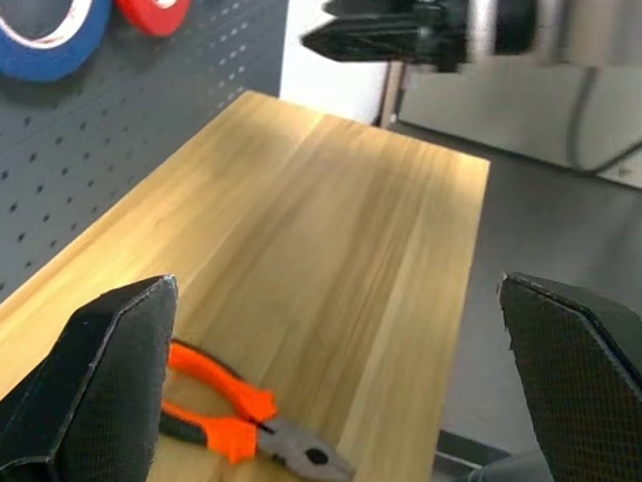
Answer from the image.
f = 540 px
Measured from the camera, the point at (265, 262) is 423 millimetres away.
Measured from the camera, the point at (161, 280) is 97 millimetres away.
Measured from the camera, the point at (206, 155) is 523 millimetres away.
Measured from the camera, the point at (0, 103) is 282 millimetres away.
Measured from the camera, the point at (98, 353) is 69 millimetres away.
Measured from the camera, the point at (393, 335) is 389 millimetres away.
